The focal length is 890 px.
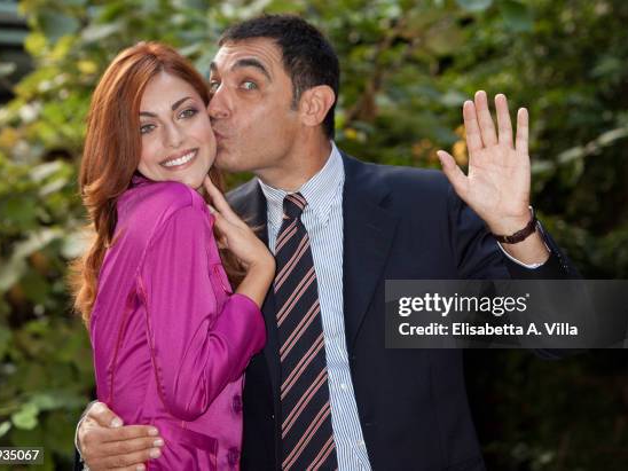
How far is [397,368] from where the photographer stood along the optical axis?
2.31 m

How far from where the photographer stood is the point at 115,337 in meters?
2.03

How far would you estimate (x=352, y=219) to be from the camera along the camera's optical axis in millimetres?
2466

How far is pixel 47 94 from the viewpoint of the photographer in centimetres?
478

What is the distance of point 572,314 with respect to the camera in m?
2.31

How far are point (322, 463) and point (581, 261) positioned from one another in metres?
2.82

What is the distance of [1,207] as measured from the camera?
403 centimetres

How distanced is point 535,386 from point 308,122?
3.57m

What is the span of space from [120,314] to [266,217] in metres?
0.73

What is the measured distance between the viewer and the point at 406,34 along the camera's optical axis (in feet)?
13.1

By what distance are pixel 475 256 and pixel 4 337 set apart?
7.83 feet

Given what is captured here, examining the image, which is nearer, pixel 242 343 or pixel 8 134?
pixel 242 343

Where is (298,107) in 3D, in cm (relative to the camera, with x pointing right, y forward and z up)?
(-5, 270, 39)

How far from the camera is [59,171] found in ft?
13.3

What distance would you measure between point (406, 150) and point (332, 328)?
221 cm

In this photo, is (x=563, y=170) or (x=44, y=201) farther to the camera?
(x=563, y=170)

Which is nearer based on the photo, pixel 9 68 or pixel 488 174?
pixel 488 174

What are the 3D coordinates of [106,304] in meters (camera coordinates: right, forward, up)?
(-0.48, 2.04, -0.16)

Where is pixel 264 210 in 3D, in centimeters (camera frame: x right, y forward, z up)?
(-15, 265, 8)

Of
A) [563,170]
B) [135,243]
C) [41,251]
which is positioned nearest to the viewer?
[135,243]

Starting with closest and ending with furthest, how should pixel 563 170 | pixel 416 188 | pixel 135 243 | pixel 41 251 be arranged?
pixel 135 243 → pixel 416 188 → pixel 41 251 → pixel 563 170

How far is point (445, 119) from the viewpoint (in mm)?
4837

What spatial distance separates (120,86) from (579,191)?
3.97 m
